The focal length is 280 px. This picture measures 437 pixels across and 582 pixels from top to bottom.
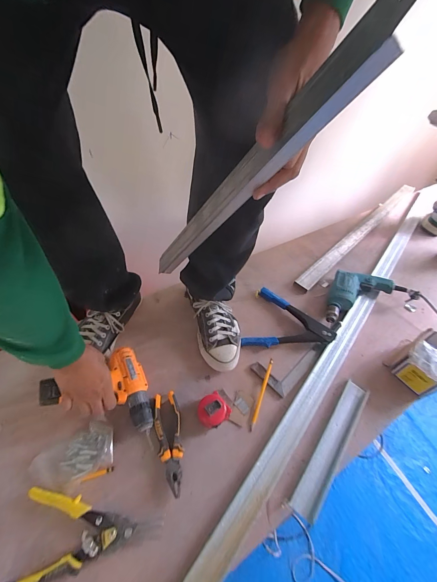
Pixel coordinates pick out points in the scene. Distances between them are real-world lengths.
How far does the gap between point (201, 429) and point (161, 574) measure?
0.737ft

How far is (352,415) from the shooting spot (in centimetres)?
62.9

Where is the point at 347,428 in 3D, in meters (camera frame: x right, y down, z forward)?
(0.283, 0.301, 0.611)

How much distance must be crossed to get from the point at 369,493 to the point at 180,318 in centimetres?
107.5

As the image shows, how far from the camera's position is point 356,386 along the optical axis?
0.677 metres

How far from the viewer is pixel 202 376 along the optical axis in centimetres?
67.6

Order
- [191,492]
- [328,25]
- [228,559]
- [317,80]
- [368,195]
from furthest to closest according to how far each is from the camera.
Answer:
[368,195], [191,492], [228,559], [328,25], [317,80]

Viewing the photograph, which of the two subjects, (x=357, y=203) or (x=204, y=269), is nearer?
(x=204, y=269)

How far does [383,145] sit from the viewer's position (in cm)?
161.5

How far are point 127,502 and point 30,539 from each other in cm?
15.6

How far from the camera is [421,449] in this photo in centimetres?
121.8

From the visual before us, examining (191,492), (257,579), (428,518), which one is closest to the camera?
(191,492)

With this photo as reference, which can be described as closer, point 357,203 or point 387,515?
point 387,515

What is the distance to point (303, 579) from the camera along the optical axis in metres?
0.944

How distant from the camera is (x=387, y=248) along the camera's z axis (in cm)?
99.9

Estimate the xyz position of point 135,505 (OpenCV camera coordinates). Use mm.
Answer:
(-150, 385, 501)

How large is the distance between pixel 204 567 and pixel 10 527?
330 mm

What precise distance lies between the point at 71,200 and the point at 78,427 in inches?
17.42

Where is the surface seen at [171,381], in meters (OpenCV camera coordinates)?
(-0.111, 0.216, 0.663)

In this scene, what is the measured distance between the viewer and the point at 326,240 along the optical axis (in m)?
1.055

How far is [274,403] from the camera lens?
641 mm

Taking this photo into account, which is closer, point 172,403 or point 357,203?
point 172,403

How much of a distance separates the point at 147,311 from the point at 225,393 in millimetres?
316
